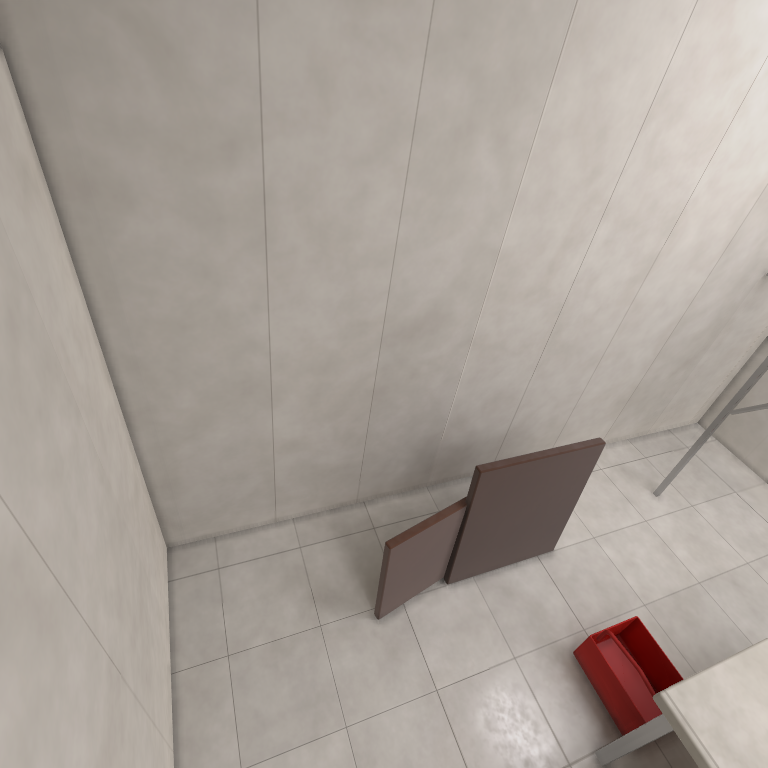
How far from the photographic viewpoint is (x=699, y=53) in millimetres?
1749

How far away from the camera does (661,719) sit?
1.73 m

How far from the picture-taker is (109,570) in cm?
136.7

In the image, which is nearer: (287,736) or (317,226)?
(317,226)

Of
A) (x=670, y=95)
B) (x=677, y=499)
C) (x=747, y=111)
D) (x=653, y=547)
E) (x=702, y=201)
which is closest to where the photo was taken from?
(x=670, y=95)

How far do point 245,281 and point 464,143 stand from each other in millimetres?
930

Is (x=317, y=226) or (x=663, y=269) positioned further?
(x=663, y=269)

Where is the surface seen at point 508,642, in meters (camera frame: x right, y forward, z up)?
(0.649, 2.425, -1.347)

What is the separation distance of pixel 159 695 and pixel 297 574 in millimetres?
859

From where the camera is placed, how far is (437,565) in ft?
8.13

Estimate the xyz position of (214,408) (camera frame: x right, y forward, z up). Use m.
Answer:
(-0.745, 2.044, -0.108)

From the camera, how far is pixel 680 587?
279.7 centimetres

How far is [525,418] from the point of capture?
2996mm

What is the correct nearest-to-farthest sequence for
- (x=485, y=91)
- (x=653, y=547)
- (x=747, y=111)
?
(x=485, y=91), (x=747, y=111), (x=653, y=547)

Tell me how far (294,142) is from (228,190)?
25.8 centimetres

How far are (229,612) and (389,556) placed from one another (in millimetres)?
944

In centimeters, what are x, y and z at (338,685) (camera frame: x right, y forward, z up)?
(-21.3, 217.8, -141.1)

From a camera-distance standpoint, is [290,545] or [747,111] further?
[290,545]

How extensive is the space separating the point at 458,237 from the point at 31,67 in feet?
4.63

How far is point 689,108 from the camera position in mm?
1893

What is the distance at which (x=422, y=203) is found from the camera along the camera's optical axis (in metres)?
1.75

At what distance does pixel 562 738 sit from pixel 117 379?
249.3cm

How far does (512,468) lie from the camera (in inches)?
85.58
